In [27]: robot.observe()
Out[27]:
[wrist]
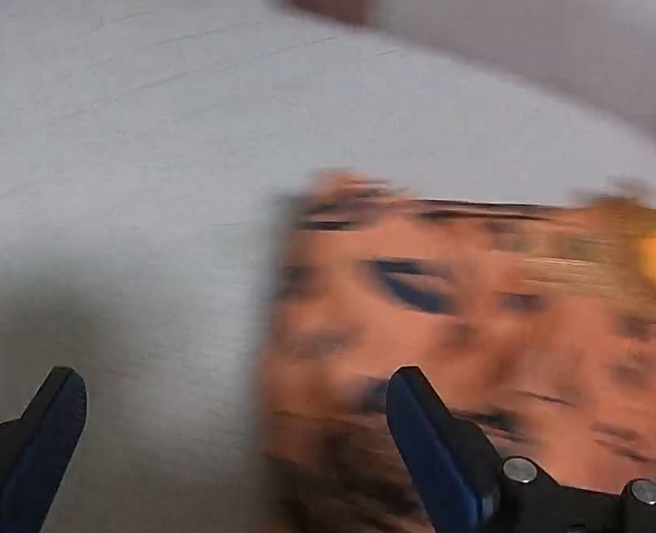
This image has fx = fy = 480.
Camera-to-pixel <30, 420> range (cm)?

7.7

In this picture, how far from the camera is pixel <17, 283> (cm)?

15.5

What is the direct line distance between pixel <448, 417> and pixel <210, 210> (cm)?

14.0

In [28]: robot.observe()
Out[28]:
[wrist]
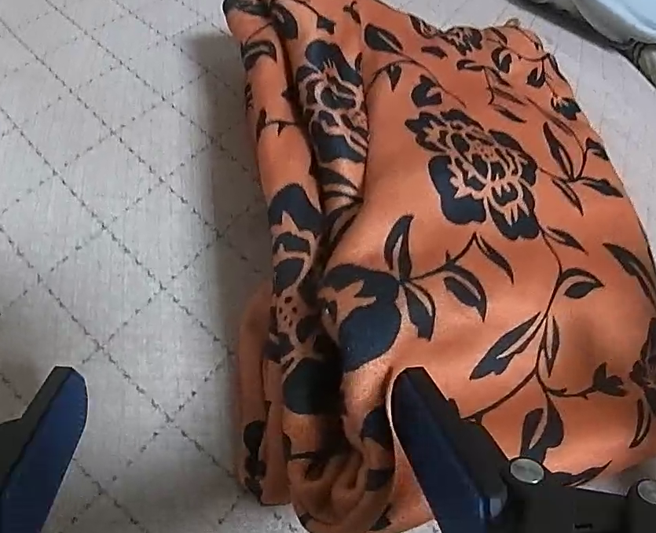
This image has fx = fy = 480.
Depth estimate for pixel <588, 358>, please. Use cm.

18.7

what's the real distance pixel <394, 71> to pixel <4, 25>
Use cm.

21.6

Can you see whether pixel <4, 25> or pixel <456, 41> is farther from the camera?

pixel <456, 41>

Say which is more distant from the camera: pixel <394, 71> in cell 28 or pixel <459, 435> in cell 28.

pixel <394, 71> in cell 28

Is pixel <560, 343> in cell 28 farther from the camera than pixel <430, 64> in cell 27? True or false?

False.

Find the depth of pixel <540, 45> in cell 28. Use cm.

30.8

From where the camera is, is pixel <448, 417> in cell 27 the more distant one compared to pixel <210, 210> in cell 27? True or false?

False.

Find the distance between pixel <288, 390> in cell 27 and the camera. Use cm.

15.3

